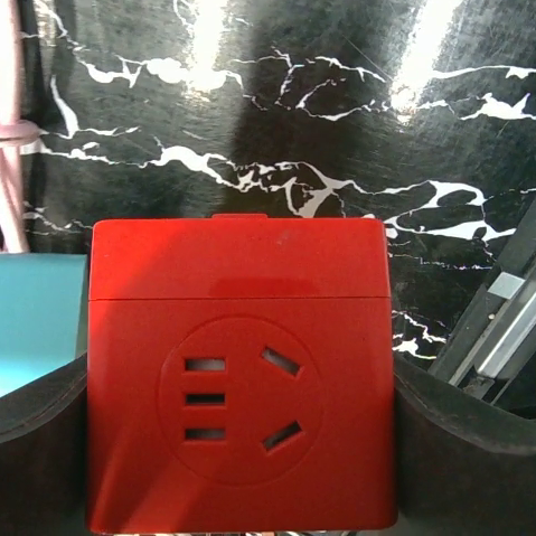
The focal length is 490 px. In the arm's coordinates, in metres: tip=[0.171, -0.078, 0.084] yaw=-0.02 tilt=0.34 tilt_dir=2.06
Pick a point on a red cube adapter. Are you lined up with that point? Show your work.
Red cube adapter: at (240, 378)
Spot straight below the gripper: (271, 225)
Error right in the picture ≈ 0.007 m, after correcting for the viewing angle (in raw pixels, the point is left of the landing spot)
Error up in the picture ≈ 0.029 m, after correcting for the viewing angle (in raw pixels, the point is below the landing spot)
Picture right, in the arm's axes = (cos(yaw), sin(yaw)) = (cos(-0.02), sin(-0.02)) = (1.000, -0.020)
Picture up, in the arm's axes = (-sin(yaw), cos(yaw)) = (0.020, 1.000)
Move = error right × picture right + error up × picture up = 0.007 × (1.000, -0.020) + 0.029 × (0.020, 1.000) = (0.008, 0.029) m
Target = tip + move = (0.171, -0.078) + (0.008, 0.029) = (0.179, -0.049) m
Length of the move = √(0.008² + 0.029²) = 0.030 m
Lined up (within 0.02 m)? 0.030 ≥ 0.02, so no
